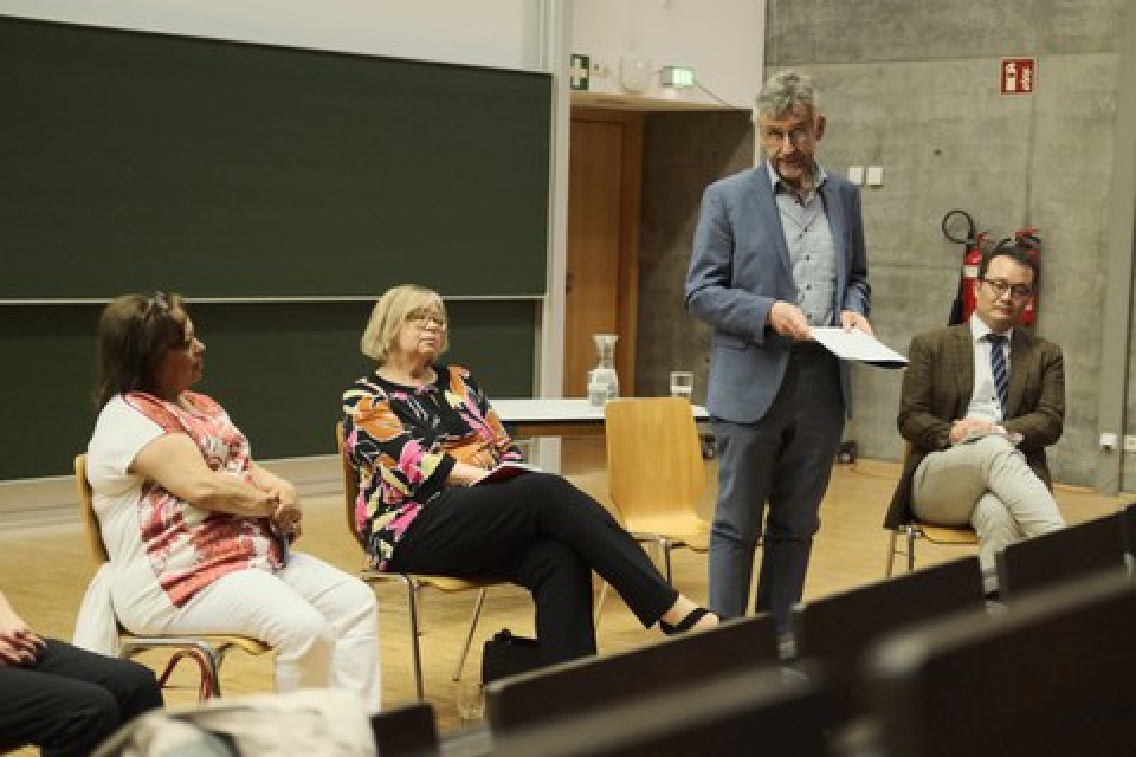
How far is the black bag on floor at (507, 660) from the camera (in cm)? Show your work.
Opposite edges: (481, 657), (541, 657)
Real size ~ 15.7 cm
Size in pixels = 541 - 481 = 60 px
Focal length ~ 1770 px
Distance = focal length * real size / size in pixels = 1770 * 15.7 / 60 = 463.1 cm
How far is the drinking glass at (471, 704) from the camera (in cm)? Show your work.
Opposite edges: (469, 681), (469, 722)
Real size ~ 11.4 cm
Size in pixels = 722 - 681 = 41 px
Distance = focal length * real size / size in pixels = 1770 * 11.4 / 41 = 492.1 cm
